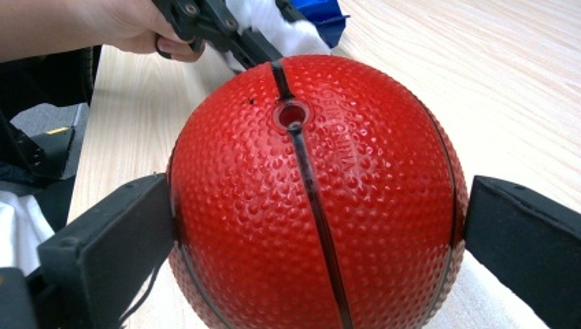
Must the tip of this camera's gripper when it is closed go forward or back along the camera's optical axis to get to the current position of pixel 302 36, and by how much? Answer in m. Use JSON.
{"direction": "forward", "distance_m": 0.081}

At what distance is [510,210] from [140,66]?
0.410m

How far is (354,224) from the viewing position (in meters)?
0.069

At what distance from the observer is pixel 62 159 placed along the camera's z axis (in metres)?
1.188

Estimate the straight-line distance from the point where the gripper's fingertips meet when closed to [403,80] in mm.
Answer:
226

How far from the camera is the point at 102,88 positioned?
34.9cm

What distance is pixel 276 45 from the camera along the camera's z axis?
0.195 meters

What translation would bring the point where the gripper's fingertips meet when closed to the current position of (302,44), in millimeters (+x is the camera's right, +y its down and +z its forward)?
(-1, -86, 85)

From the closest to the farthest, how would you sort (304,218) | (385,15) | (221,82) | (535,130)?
(304,218), (535,130), (221,82), (385,15)

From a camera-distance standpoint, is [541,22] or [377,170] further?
[541,22]

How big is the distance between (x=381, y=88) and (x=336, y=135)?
0.023 m

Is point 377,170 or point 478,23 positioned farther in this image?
point 478,23

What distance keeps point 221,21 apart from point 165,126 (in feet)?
0.502

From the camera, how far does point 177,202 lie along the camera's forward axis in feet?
0.279

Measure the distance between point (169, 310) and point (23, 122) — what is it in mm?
1735

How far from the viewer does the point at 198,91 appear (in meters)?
0.321

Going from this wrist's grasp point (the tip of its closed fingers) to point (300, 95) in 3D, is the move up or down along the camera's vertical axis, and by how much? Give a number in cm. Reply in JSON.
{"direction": "up", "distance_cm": 2.5}

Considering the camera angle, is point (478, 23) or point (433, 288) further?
point (478, 23)

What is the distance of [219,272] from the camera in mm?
77

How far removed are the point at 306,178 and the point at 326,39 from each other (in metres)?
0.267

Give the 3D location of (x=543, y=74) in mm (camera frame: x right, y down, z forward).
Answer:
(236, -84, 276)

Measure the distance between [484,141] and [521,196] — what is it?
0.187 m

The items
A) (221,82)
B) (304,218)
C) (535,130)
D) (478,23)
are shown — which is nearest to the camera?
(304,218)

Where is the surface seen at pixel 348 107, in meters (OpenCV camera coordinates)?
(0.015, -0.015, 0.077)

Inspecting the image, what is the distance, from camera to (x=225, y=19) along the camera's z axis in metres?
0.163

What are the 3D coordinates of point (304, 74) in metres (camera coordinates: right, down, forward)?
(0.004, -0.025, 0.084)

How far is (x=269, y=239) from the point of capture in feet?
0.232
